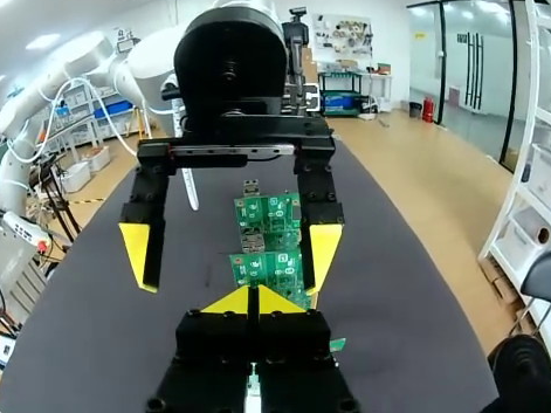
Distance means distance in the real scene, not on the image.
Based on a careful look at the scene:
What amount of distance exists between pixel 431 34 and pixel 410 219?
3.839 meters

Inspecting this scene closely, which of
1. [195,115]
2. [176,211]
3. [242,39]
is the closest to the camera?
[242,39]

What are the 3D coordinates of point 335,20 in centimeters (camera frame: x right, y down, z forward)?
(104.8, -309.6, 318.6)

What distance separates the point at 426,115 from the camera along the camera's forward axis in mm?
3562

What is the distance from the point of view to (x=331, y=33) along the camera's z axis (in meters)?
3.319

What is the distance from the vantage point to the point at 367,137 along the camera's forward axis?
9.427 ft

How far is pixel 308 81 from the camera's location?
3.113 metres

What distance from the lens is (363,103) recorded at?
3.567 m

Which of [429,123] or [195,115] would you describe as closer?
[195,115]

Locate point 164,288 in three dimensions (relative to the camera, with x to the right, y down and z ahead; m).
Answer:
(-0.161, 0.121, 0.322)

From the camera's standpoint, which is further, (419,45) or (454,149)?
(419,45)

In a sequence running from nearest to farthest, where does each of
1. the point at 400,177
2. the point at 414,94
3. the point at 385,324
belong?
the point at 385,324 → the point at 400,177 → the point at 414,94

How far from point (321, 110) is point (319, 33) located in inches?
55.67

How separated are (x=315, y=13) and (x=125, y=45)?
319.1cm

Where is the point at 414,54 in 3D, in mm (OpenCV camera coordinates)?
(2708, -2860, 3498)

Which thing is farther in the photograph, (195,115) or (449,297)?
(449,297)

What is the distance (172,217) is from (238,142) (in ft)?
1.209

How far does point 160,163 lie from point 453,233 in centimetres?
180.8

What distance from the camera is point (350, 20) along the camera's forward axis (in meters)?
3.186

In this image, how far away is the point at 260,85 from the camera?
0.460ft

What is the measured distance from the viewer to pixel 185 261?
369mm

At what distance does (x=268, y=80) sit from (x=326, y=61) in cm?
428.5

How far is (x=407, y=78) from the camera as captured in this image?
12.582ft
